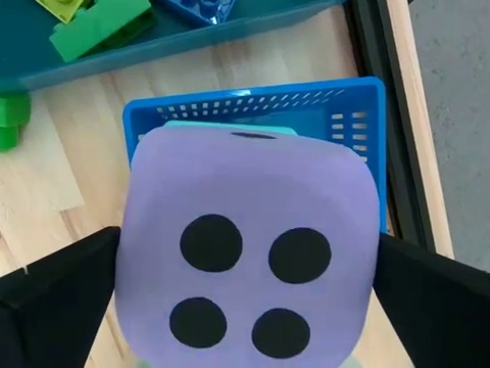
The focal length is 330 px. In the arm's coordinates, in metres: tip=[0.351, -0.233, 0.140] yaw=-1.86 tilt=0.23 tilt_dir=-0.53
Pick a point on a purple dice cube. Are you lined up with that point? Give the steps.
Purple dice cube: at (243, 260)
Spot straight below the gripper: (245, 241)
Error right in the picture ~ -0.003 m
Error up in the picture ~ 0.000 m
Picture right, in the arm's axes = (cos(yaw), sin(yaw)) = (cos(-1.86), sin(-1.86)) = (-0.285, -0.958)
Picture up, in the arm's axes = (-sin(yaw), cos(yaw)) = (0.958, -0.285)
Move = error right * picture right + error up * picture up = -0.003 * (-0.285, -0.958) + 0.000 * (0.958, -0.285) = (0.001, 0.003) m
New position = tip + move = (0.351, -0.233) + (0.001, 0.003) = (0.352, -0.230) m
Length of the move = sqrt(0.001**2 + 0.003**2) = 0.003 m
Lined up (within 0.02 m)? 0.003 < 0.02, so yes
